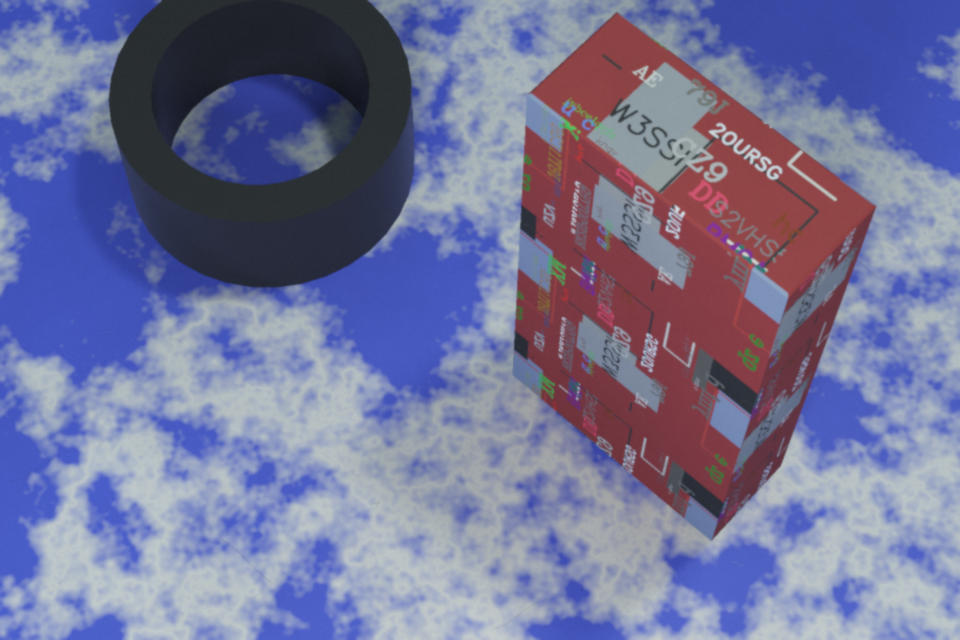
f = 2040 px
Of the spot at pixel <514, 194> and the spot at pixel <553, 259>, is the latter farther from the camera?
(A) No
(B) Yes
(A)
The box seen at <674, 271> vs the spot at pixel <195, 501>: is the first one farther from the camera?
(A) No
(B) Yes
(A)
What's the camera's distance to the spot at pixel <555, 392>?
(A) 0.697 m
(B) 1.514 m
(A)
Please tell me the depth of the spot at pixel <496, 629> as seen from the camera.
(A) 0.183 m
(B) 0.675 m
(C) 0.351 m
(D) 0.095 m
(B)
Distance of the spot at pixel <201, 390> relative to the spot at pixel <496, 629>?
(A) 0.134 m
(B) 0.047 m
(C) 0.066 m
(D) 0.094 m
(A)
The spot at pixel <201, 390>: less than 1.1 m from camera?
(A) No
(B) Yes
(B)
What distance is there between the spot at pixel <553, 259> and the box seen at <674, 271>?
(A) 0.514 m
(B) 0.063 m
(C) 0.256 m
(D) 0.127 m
(B)
